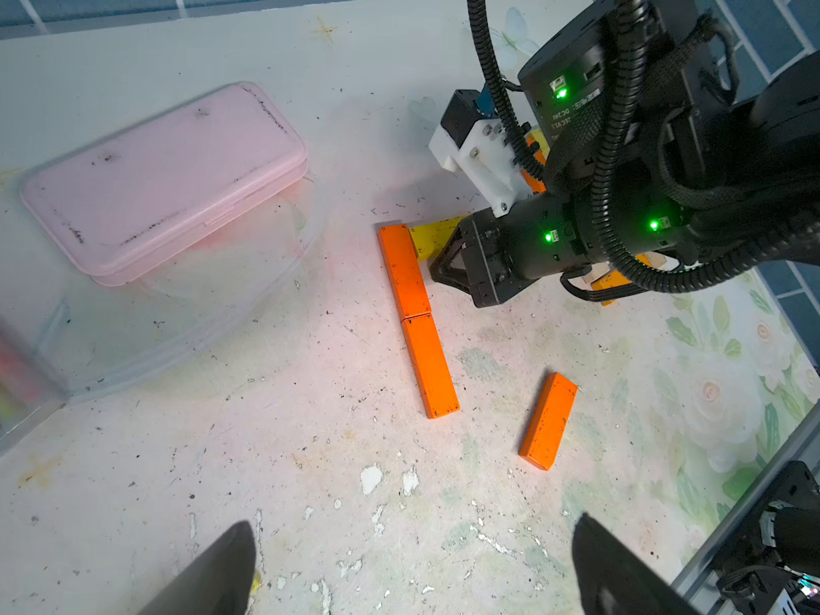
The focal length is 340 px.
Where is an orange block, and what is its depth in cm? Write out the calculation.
Position in the image: (555, 402)
Edge pixels: (533, 464), (565, 378)
Size in pixels = sqrt((565 - 533)**2 + (464 - 378)**2) = 92 px
Physical size ~ 8.8 cm
Depth = focal length * physical size / size in pixels = 340 * 8.8 / 92 = 32.5 cm
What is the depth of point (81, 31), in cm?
30.6
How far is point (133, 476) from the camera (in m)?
0.247
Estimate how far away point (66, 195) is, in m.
0.246
